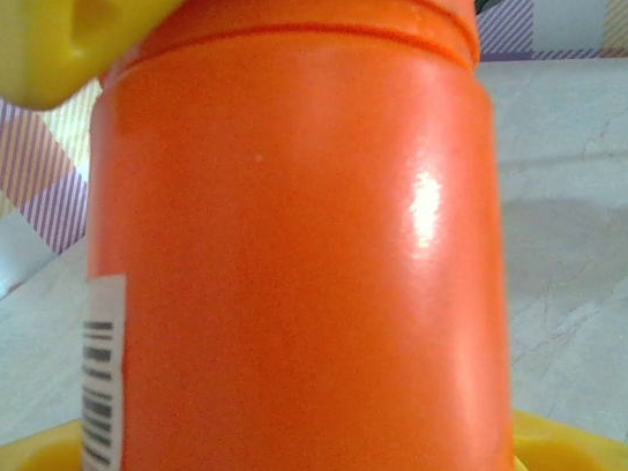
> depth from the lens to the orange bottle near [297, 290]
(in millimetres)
45mm
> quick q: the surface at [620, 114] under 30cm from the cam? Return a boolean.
false
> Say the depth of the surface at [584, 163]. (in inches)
17.2in
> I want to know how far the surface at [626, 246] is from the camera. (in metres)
0.349m
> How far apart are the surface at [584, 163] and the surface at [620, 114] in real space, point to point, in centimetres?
9.8cm
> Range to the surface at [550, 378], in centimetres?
28.6cm
